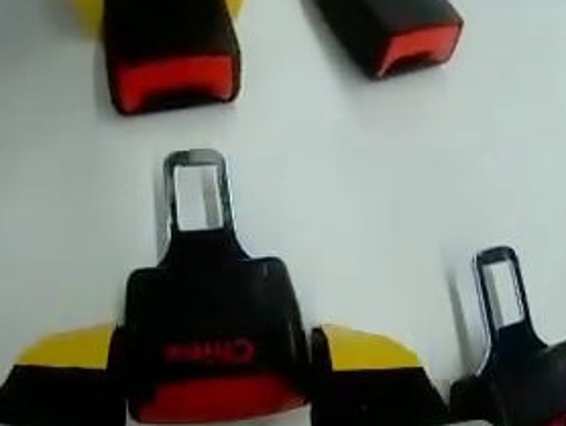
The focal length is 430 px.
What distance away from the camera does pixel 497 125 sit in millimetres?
199

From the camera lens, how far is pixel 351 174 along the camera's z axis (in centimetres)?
17.1

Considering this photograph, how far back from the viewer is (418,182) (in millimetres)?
175

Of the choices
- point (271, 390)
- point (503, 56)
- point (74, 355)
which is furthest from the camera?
point (503, 56)

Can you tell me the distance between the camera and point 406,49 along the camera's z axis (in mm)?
174

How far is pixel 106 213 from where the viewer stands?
0.480ft

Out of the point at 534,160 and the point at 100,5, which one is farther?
the point at 534,160

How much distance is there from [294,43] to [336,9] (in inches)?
1.07

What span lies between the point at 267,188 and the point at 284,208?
10mm

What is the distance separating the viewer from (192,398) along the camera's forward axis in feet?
0.35

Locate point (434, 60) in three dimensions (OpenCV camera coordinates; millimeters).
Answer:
(75, -70, 190)

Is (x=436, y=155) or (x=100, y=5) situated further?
(x=436, y=155)

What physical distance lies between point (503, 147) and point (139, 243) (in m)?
0.17

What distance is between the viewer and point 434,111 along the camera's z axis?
0.637ft

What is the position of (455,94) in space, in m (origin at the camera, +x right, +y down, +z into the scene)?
(0.089, -0.056, 0.202)

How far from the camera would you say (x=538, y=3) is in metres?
0.27

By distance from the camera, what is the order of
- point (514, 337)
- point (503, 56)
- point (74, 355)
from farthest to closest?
point (503, 56)
point (514, 337)
point (74, 355)

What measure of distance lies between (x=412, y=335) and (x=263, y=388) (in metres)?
0.06

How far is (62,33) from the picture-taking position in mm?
178

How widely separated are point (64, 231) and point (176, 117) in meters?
0.06

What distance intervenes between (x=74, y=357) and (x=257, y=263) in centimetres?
6.1

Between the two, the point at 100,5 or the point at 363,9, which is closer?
the point at 100,5

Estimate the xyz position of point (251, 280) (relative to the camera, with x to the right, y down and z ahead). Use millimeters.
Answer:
(-9, 20, 127)
